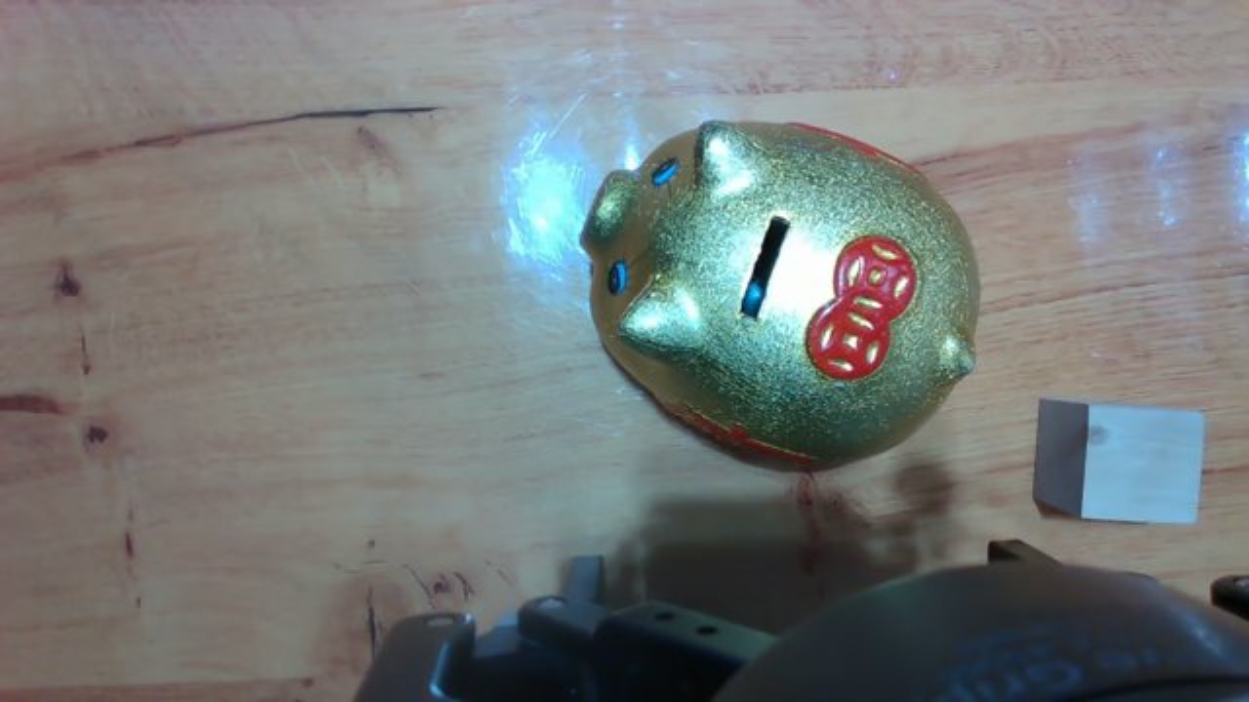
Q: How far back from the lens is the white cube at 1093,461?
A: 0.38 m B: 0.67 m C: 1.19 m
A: A
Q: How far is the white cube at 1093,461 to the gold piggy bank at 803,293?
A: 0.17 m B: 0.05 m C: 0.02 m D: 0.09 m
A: A
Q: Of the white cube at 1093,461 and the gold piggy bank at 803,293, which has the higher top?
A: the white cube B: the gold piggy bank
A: B
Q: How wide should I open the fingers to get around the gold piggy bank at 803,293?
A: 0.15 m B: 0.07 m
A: A
